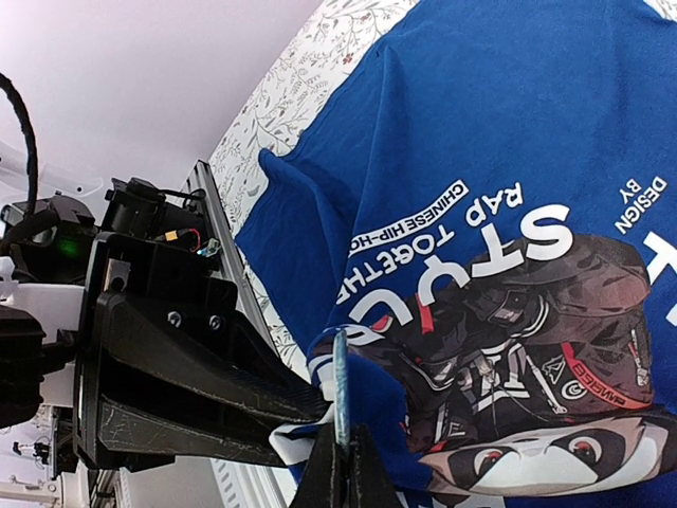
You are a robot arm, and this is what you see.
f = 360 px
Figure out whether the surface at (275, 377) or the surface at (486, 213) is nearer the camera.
The surface at (275, 377).

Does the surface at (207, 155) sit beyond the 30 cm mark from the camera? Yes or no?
Yes.

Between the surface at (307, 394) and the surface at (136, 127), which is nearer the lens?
The surface at (307, 394).

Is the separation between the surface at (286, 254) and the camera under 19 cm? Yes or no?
No.

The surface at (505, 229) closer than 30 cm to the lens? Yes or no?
Yes.

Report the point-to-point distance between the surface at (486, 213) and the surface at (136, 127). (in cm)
Approx. 61.9 cm.

